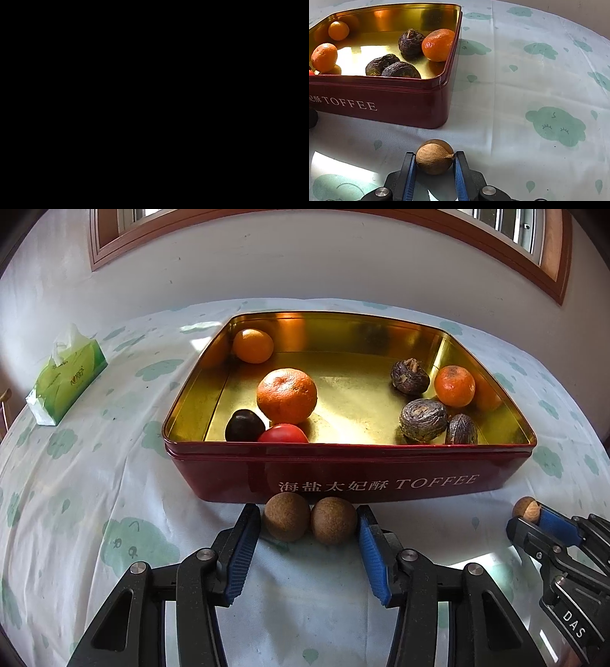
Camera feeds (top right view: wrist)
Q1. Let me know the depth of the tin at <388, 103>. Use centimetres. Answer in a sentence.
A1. The depth of the tin at <388, 103> is 13.3 centimetres.

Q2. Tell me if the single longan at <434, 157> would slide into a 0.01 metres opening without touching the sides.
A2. no

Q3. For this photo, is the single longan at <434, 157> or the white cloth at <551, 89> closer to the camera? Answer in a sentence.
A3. The single longan at <434, 157> and the white cloth at <551, 89> differ in depth, and the closer of them is the single longan.

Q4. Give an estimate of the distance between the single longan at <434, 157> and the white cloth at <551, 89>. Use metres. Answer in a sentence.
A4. Measured in 3D, the distance from the single longan at <434, 157> to the white cloth at <551, 89> is 0.159 metres.

